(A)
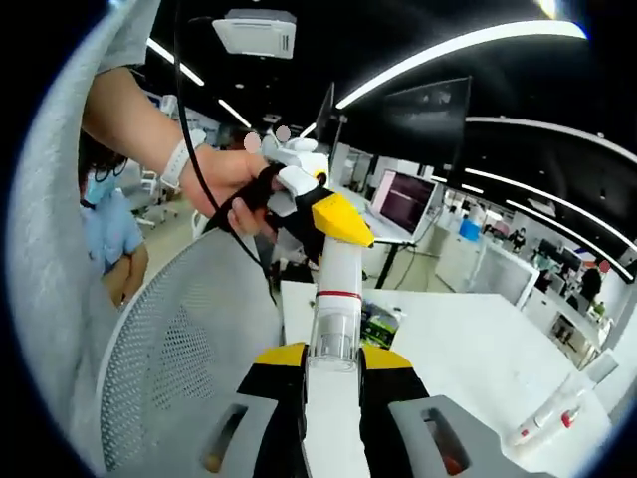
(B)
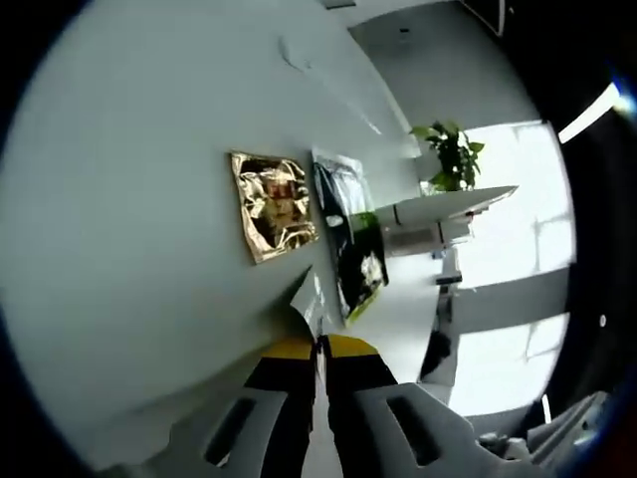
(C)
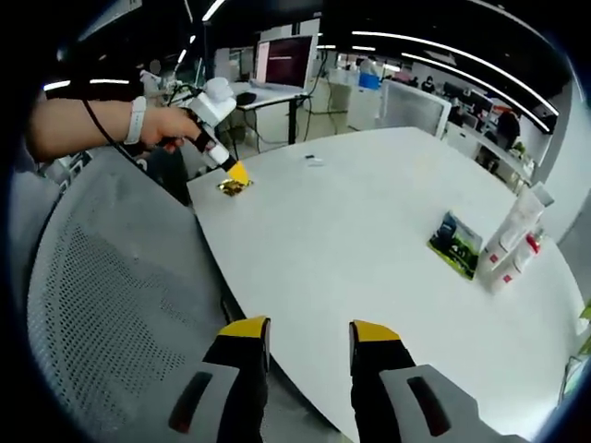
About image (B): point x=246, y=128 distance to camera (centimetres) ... 11.5
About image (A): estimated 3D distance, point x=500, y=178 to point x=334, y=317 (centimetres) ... 587.3
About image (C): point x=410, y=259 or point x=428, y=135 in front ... point x=410, y=259
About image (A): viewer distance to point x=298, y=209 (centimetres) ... 16.7
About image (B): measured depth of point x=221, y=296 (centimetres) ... 9.0
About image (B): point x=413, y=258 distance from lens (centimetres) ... 45.3
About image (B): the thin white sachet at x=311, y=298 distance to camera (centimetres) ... 13.2
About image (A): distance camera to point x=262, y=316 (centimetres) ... 31.4
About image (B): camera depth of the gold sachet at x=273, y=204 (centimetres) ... 12.1
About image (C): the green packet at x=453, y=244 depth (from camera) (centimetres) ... 30.0
